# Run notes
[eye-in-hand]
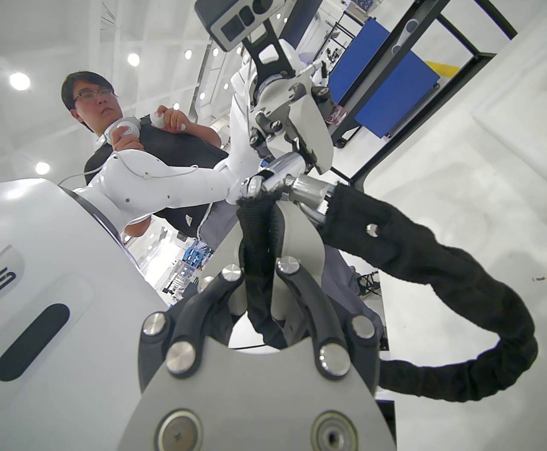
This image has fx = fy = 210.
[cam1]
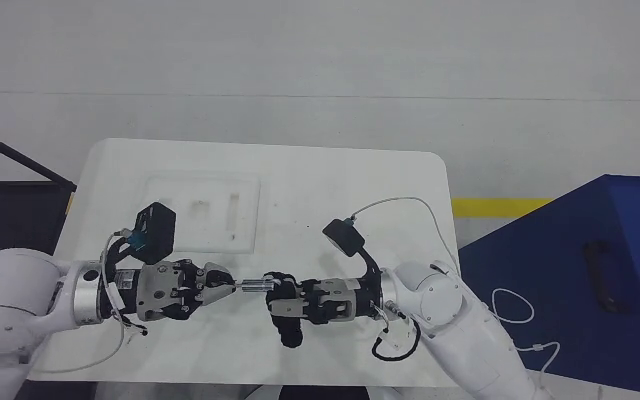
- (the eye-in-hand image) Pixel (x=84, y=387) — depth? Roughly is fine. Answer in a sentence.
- The range from the camera to pixel (x=84, y=387) is 178 millimetres.
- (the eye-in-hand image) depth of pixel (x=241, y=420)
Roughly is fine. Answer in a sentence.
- The depth of pixel (x=241, y=420) is 46 millimetres.
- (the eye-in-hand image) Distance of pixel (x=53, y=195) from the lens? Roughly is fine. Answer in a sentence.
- The range from the camera to pixel (x=53, y=195) is 222 millimetres.
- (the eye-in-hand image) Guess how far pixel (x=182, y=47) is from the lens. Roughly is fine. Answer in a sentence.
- Pixel (x=182, y=47) sits 4124 millimetres from the camera.
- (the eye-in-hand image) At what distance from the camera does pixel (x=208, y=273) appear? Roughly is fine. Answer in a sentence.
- Seen from the camera, pixel (x=208, y=273) lies at a depth of 89 millimetres.
